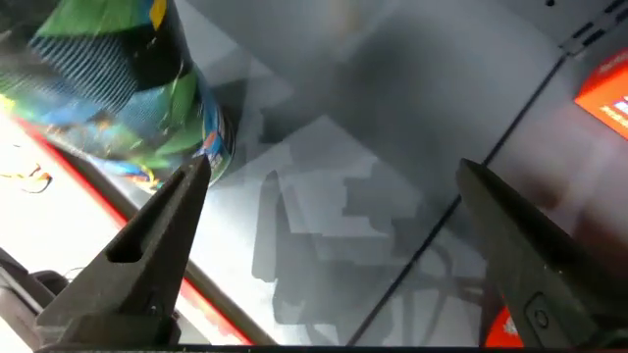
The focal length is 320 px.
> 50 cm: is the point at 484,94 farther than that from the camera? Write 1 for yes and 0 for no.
0
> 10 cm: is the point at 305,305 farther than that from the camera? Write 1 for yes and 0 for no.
1
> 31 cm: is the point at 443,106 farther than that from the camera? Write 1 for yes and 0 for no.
0
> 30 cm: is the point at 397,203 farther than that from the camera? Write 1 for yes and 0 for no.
0
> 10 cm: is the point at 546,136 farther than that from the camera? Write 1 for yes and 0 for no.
1
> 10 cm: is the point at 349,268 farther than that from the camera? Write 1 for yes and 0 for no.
1
